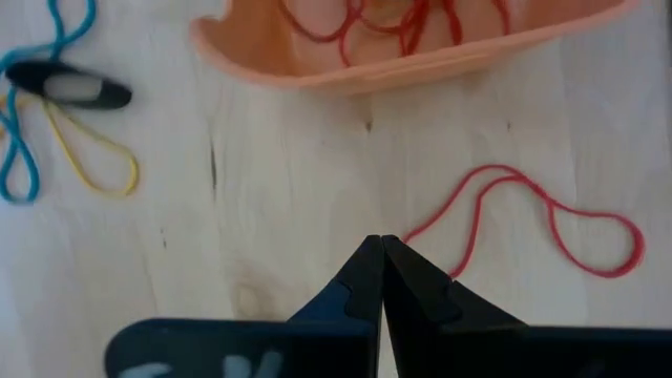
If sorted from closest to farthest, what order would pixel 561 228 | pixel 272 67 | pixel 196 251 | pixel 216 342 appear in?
pixel 216 342, pixel 272 67, pixel 561 228, pixel 196 251

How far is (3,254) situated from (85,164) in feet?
0.27

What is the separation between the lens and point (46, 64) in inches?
7.08

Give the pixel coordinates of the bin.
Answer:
[347, 63]

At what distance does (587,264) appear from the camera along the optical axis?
0.556 feet

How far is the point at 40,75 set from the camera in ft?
0.60

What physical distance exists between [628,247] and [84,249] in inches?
11.76

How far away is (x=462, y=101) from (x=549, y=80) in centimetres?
4.2

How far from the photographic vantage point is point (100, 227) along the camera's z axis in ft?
0.66

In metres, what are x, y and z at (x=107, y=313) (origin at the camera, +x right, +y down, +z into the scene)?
(-0.140, 0.073, 0.204)

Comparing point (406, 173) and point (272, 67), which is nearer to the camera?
point (272, 67)

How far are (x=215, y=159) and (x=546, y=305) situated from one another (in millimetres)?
191

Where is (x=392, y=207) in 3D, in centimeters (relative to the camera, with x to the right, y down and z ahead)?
(2.8, 0.8, 17.9)

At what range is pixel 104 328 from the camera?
20.5cm

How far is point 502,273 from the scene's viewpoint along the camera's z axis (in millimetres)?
175

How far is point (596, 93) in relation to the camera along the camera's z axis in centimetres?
16.3

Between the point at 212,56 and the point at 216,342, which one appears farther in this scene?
the point at 212,56

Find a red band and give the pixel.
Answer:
[536,189]

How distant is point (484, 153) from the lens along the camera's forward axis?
171mm
